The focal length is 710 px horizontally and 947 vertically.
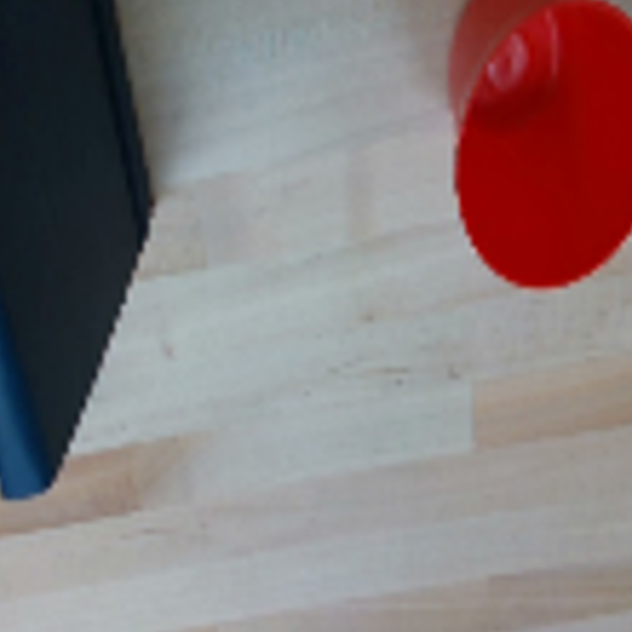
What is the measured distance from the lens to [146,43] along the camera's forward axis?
0.316m

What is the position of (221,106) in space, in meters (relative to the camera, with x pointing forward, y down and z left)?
(0.328, -0.073, 0.044)

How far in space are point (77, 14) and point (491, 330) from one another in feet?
0.745

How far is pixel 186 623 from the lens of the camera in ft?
1.410

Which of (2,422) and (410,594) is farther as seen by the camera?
(410,594)

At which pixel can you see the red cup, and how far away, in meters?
(560, 129), 0.312 meters

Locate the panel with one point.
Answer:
[43,192]

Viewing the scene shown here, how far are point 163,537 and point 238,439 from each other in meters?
0.065

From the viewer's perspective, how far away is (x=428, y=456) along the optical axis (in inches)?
15.69

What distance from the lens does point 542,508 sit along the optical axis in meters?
0.412

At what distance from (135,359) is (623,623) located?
0.319 m

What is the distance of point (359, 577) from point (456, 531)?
61 millimetres

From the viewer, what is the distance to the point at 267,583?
1.380 ft

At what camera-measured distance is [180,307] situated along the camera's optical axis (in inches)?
14.24

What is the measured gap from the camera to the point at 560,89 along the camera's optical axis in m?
0.320

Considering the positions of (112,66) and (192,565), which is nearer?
(112,66)

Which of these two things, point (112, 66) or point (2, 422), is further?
point (112, 66)

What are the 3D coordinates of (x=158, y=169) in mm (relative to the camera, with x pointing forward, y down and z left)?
(335, -52, 75)

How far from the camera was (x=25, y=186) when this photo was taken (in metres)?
0.216
